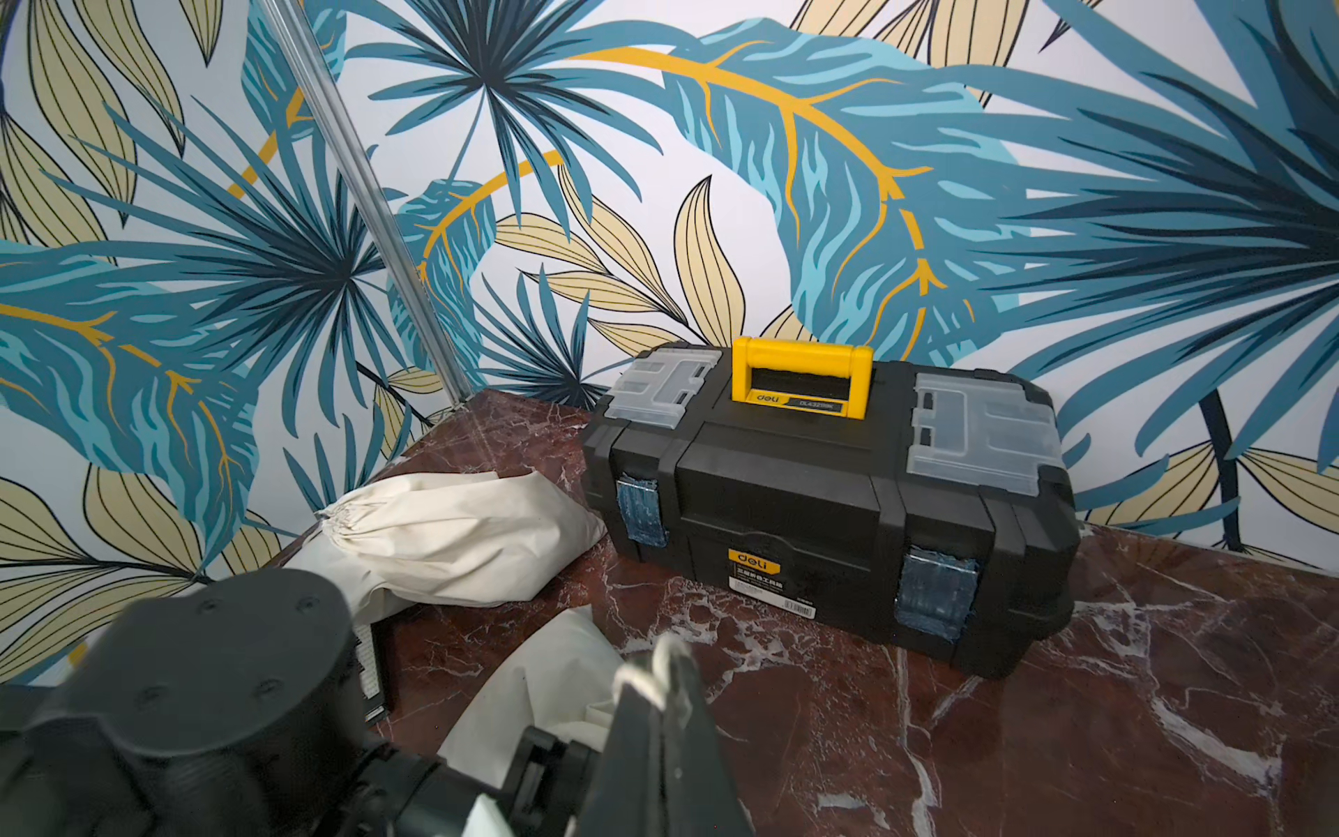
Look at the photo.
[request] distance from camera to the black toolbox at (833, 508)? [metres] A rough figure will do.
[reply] 0.37 m
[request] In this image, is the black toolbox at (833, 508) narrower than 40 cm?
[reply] Yep
